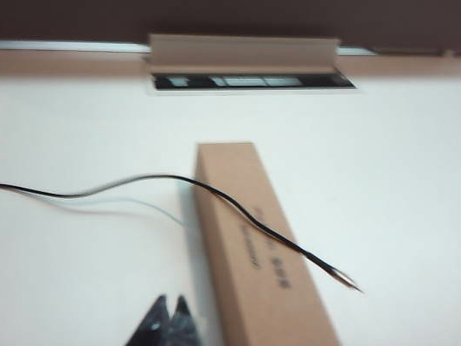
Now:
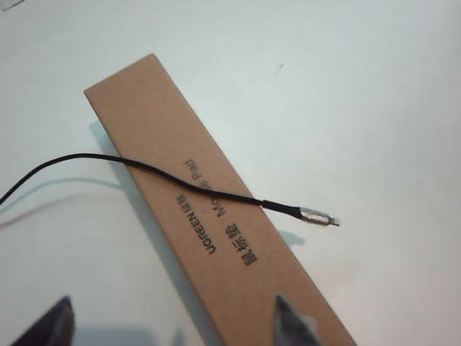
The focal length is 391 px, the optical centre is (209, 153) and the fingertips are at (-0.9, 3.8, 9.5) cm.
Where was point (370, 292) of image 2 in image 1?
out of view
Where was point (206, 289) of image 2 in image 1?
[243, 289]
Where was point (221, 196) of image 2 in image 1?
[275, 237]
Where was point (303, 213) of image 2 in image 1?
[334, 270]
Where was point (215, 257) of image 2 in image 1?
[258, 273]
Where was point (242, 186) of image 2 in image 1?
[293, 238]
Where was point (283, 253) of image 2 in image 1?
[313, 291]
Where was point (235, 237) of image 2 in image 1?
[278, 267]
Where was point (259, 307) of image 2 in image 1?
[282, 318]
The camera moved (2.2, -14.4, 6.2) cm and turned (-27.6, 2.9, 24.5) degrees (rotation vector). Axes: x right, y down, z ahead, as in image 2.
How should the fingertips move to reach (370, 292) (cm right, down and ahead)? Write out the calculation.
In image 1: out of view, so can't triangulate
Depth by eye ≈ 30.0 cm
Right of the camera ≈ 12.2 cm
Down from the camera ≈ 10.6 cm
From the fingertips = (right, down, depth) - fingertips = (12.2, 10.6, 30.0) - (-0.9, 3.8, 9.5) = (13.1, 6.8, 20.5) cm
If I closed now, would that point be between the fingertips? no
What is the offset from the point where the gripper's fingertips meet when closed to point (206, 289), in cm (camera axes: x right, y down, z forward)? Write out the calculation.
In image 1: (243, 289)
Lens distortion: small
Without the rotation = (243, 289) rotated by (27.6, -2.9, -24.5) degrees = (234, 79)
Parallax in y = 79 - 289 = -210 px
Pixels from centre = 79 - 153 = -74 px
Depth = (focal length × move down - pixels from centre × move ahead) / parallax = (391 × (-14.4) - (-74) × 6.2) / (-210) = (-5630.4 - (-458.8)) / (-210) = -5171.6 / (-210) = 24.6 cm
Right of the camera = (x - centre x) × depth / focal length = (206 - 209) × 24.6 / 391 = -0.2 cm
Down from the camera = (y - centre y) × depth / focal length = (289 - 153) × 24.6 / 391 = 8.6 cm
From the fingertips = (right, down, depth) - fingertips = (-0.2, 8.6, 24.6) - (-0.9, 3.8, 9.5) = (0.7, 4.8, 15.1) cm
If I closed now, would that point be between the fingertips? no
